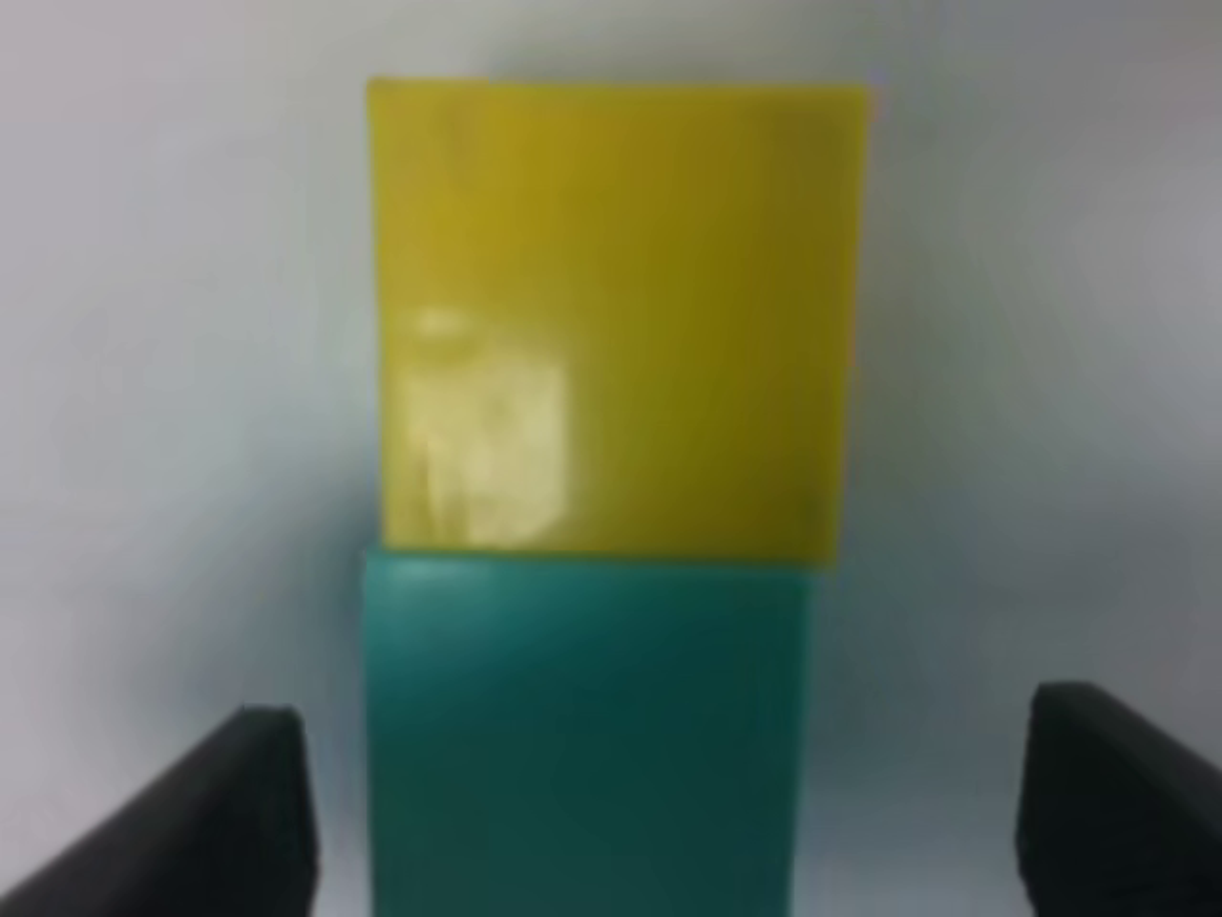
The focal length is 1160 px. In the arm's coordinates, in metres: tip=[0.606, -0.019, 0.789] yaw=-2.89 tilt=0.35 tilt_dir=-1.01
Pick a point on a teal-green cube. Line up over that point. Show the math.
Teal-green cube: pixel (583, 738)
Where the gripper would land: (639, 749)
Error right in the picture: about -0.004 m
Error up in the picture: about 0.005 m
Picture right, in the arm's axes = (cos(yaw), sin(yaw)) = (cos(-2.89), sin(-2.89)) = (-0.969, -0.249)
Picture up, in the arm's axes = (-sin(yaw), cos(yaw)) = (0.249, -0.969)
Move = error right * picture right + error up * picture up = -0.004 * (-0.969, -0.249) + 0.005 * (0.249, -0.969) = (0.005, -0.004) m
Goal = tip + move = (0.606, -0.019) + (0.005, -0.004) = (0.611, -0.023) m
Length of the move = sqrt(0.005^2 + (-0.004)^2) = 0.006 m
Already lined up (within 0.02 m)? 0.006 < 0.02, so yes
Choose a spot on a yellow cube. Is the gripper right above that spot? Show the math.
Yellow cube: pixel (621, 318)
Where the gripper would land: (639, 749)
Error right in the picture: about -0.001 m
Error up in the picture: about 0.044 m
Picture right, in the arm's axes = (cos(yaw), sin(yaw)) = (cos(-2.89), sin(-2.89)) = (-0.969, -0.249)
Picture up, in the arm's axes = (-sin(yaw), cos(yaw)) = (0.249, -0.969)
Move = error right * picture right + error up * picture up = -0.001 * (-0.969, -0.249) + 0.044 * (0.249, -0.969) = (0.012, -0.042) m
Goal = tip + move = (0.606, -0.019) + (0.012, -0.042) = (0.618, -0.061) m
Length of the move = sqrt(0.012^2 + (-0.042)^2) = 0.044 m
Lined up (within 0.02 m)? 0.044 >= 0.02, so no
